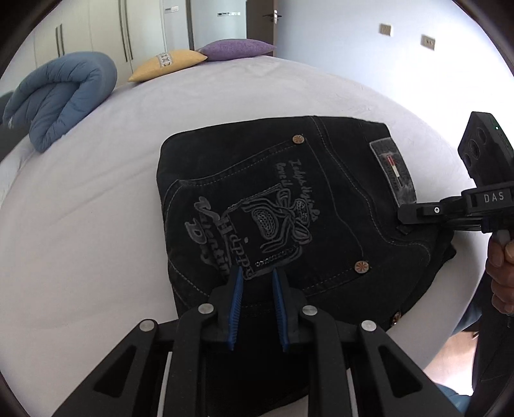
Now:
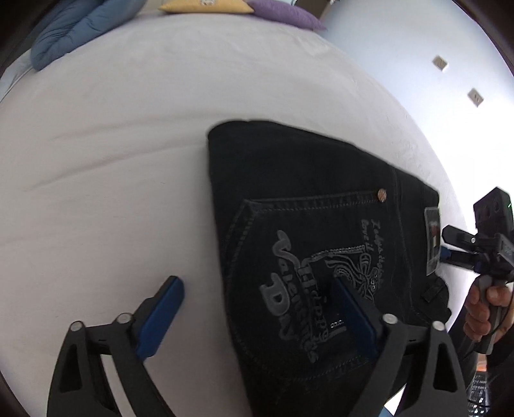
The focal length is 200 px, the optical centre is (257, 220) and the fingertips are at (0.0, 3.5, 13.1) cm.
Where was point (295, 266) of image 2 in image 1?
[214, 219]
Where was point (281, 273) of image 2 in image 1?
[201, 222]
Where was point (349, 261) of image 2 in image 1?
[266, 201]
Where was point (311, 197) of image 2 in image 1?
[227, 168]
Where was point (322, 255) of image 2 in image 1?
[238, 205]
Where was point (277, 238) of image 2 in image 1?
[198, 200]
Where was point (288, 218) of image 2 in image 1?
[208, 190]
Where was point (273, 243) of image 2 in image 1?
[194, 203]
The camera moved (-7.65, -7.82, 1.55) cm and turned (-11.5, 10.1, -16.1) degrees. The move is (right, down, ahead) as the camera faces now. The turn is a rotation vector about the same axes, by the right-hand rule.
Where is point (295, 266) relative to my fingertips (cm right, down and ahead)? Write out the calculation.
Same point in image 1: (214, 219)
Lens distortion: small
Without the rotation = (214, 219) rotated by (11.5, -10.1, 16.1) degrees = (182, 159)
Shift in x = 182 - 295 = -113 px
Pixels from centre = 182 - 257 = -75 px
Depth = (focal length · move right - pixels from centre · move ahead) / shift = (200 · (-7.65) - (-75) · 1.55) / (-113) = (-1530 - (-116.25)) / (-113) = -1413.75 / (-113) = 12.5 cm
Right of the camera = (x - centre x) · depth / focal length = (295 - 257) · 12.5 / 200 = 2.4 cm
Down from the camera = (y - centre y) · depth / focal length = (266 - 220) · 12.5 / 200 = 2.9 cm
From the fingertips = (right, down, depth) - fingertips = (2.4, 2.9, 12.5) - (0.0, 3.5, 13.1) = (2.4, -0.6, -0.6) cm
Would the fingertips close on that exact spot? maybe
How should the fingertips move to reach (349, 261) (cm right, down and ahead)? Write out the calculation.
Same point in image 1: (266, 201)
Lens distortion: small
Without the rotation = (266, 201) rotated by (11.5, -10.1, 16.1) degrees = (242, 158)
Shift in x = 242 - 349 = -107 px
Pixels from centre = 242 - 257 = -15 px
Depth = (focal length · move right - pixels from centre · move ahead) / shift = (200 · (-7.65) - (-15) · 1.55) / (-107) = (-1530 - (-23.25)) / (-107) = -1506.75 / (-107) = 14.1 cm
Right of the camera ≈ 7.1 cm
Down from the camera ≈ 3.2 cm
From the fingertips = (right, down, depth) - fingertips = (7.1, 3.2, 14.1) - (0.0, 3.5, 13.1) = (7.1, -0.3, 1.0) cm
Would the fingertips close on that exact spot? no
